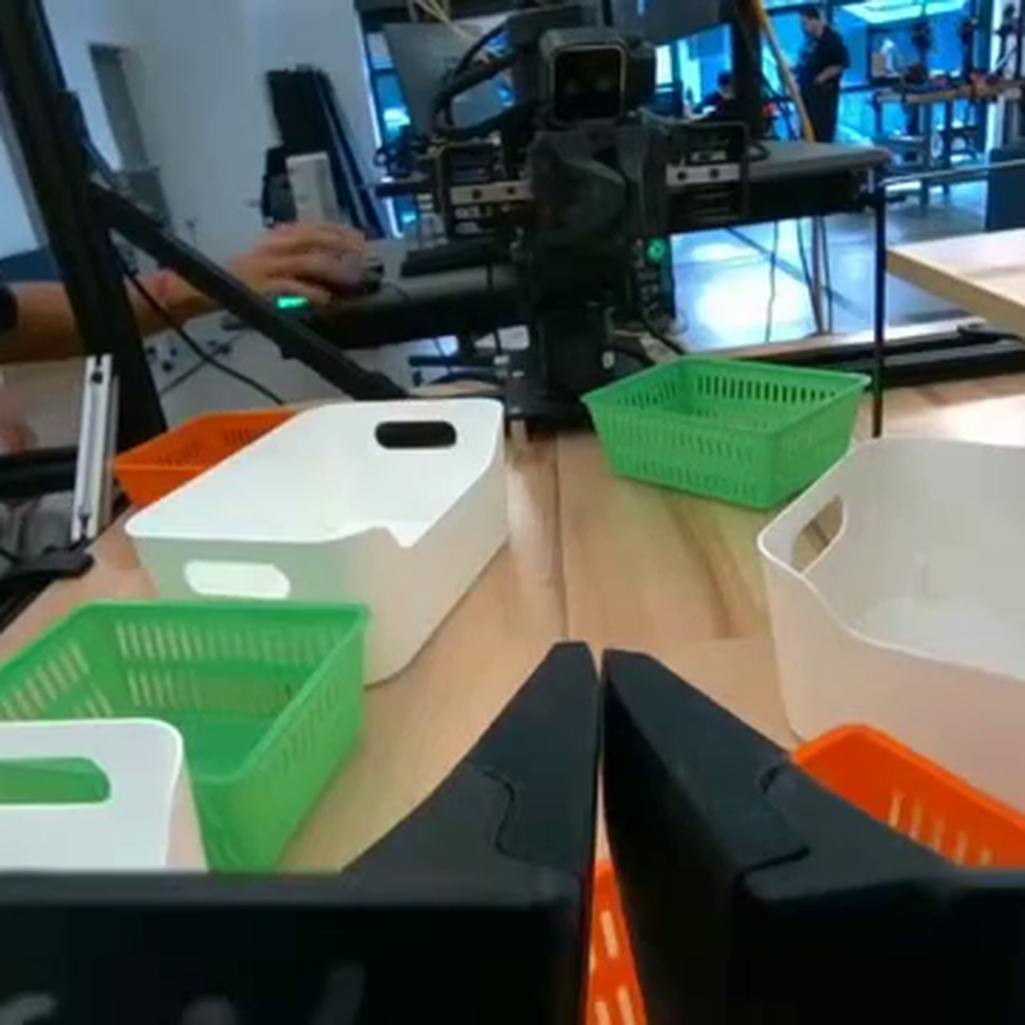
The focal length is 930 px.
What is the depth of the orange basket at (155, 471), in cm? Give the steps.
Physical span ≈ 12.4 cm
Edges: (124, 485), (274, 410)
Span in the image = √((274 − 124)² + (485 − 410)²) = 168 px
Depth = focal length × physical span / span in the image = 930 × 12.4 / 168 = 68.6 cm
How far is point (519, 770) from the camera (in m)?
0.073
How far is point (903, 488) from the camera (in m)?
0.429
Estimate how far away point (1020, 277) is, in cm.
38.2
